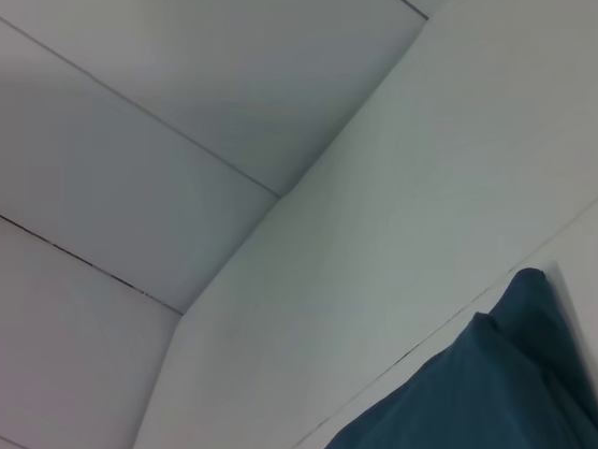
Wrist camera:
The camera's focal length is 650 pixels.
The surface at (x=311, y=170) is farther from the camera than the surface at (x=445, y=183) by 47.2 centimeters.
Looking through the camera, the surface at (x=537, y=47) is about 59.8 centimeters away.
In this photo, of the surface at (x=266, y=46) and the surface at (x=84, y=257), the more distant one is the surface at (x=84, y=257).
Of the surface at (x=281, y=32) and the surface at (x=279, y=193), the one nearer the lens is the surface at (x=281, y=32).
